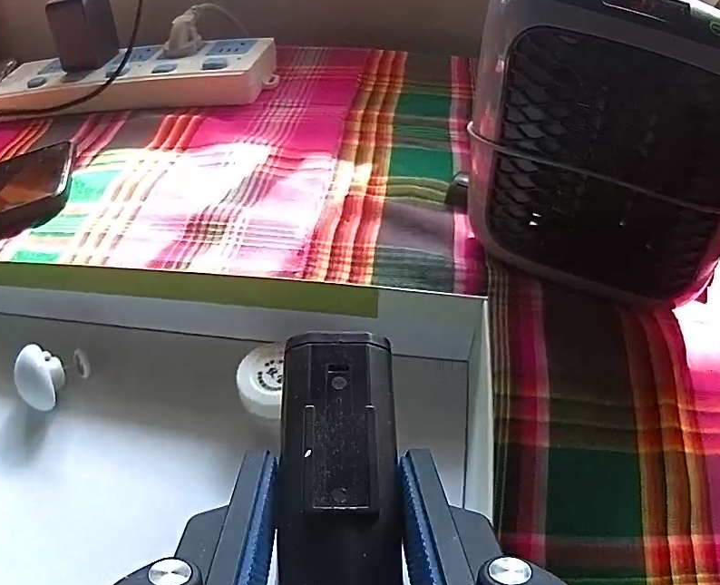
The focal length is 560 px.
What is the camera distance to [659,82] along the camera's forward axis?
16.2cm

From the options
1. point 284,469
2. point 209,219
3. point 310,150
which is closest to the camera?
point 284,469

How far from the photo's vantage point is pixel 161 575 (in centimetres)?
7.3

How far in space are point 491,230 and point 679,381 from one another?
103 millimetres

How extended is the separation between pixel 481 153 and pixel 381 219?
0.072 meters

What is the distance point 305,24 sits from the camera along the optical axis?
484 mm

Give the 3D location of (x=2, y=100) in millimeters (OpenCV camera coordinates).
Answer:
(-298, -168, 381)

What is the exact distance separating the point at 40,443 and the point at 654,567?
8.91 inches

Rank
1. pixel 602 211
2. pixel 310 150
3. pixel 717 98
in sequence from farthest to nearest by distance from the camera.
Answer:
pixel 310 150
pixel 602 211
pixel 717 98

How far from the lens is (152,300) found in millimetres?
208

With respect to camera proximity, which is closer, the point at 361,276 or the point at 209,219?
the point at 361,276

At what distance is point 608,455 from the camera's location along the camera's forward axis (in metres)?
0.183

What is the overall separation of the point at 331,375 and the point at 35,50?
62.7 cm

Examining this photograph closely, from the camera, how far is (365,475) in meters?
0.104

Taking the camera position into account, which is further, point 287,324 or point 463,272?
point 463,272

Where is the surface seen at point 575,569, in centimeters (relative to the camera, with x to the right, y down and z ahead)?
(7.0, 8.7, 15.4)

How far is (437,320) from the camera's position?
19.6 centimetres

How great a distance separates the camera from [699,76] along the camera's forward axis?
154 mm

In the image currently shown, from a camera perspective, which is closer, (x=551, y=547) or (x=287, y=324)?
(x=551, y=547)

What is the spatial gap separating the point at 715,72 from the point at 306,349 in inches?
6.37

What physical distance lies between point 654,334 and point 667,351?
0.41 inches

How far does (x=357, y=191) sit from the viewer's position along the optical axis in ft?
0.959

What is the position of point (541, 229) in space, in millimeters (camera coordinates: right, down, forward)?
(74, -26, 218)
